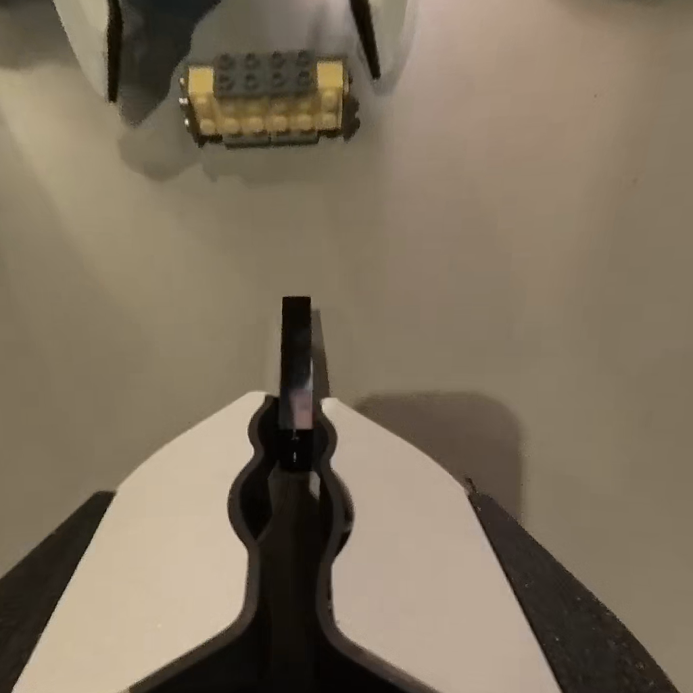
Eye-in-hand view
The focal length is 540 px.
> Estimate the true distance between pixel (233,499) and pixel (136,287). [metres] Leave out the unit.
0.107
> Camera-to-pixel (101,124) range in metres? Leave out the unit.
0.203
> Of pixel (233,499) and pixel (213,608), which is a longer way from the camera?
pixel (233,499)
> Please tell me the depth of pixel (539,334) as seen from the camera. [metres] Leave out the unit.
0.171
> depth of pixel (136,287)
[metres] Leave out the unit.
0.173
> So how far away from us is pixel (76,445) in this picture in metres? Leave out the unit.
0.148
